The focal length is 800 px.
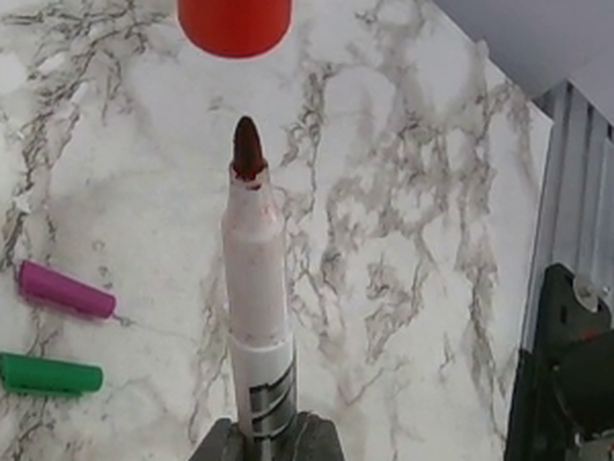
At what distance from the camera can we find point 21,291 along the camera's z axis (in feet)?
1.087

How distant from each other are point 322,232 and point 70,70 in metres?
0.158

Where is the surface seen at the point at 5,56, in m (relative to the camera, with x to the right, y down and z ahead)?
(-0.138, -0.078, 0.379)

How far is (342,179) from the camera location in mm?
493

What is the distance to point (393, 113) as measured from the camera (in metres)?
0.554

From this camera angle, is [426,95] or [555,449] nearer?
[555,449]

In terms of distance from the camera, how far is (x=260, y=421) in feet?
0.408

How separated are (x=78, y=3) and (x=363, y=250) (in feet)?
0.662

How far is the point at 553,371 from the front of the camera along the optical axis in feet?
1.726

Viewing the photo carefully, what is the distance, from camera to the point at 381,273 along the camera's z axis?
47.9 centimetres

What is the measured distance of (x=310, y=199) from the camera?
0.466 m

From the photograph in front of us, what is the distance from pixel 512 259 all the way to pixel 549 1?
24.1 cm

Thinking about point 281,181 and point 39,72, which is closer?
point 39,72

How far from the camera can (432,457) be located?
0.439 m

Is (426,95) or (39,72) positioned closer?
(39,72)

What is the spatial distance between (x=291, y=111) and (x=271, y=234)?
0.396m

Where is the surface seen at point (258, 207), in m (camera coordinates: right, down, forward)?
(-0.006, -0.002, 0.096)

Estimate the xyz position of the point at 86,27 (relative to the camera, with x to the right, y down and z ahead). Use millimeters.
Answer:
(-110, -100, 417)

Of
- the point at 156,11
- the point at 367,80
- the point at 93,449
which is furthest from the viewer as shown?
the point at 367,80

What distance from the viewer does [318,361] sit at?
1.370 ft

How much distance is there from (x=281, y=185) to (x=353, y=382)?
0.383 feet

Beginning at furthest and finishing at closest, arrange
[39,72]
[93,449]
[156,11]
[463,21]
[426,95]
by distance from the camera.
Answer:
[463,21]
[426,95]
[156,11]
[39,72]
[93,449]

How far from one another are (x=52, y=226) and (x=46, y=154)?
0.036 m
